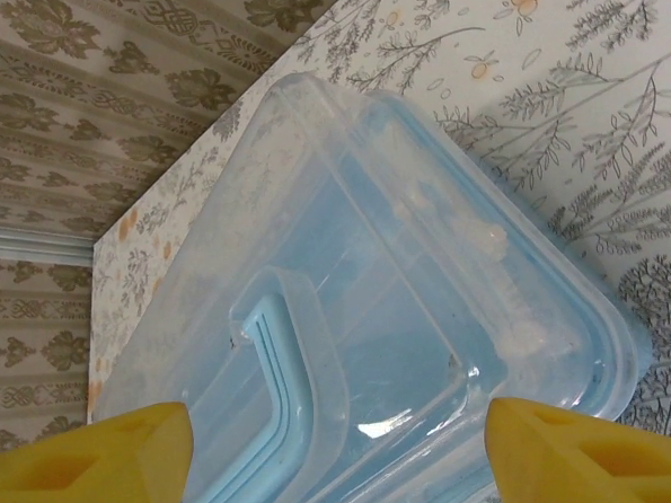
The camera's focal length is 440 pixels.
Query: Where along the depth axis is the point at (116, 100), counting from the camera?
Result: 46.6 cm
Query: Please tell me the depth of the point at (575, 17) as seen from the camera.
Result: 21.0 cm
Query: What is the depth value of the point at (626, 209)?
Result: 18.5 cm
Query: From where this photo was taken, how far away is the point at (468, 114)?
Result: 24.7 cm
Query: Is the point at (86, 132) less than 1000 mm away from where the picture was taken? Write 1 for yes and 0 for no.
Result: 1
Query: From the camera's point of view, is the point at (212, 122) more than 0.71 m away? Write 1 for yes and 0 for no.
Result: 0
